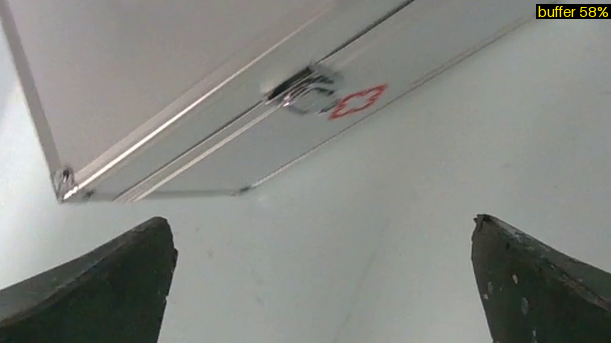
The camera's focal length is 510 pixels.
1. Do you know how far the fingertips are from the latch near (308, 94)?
4.1 inches.
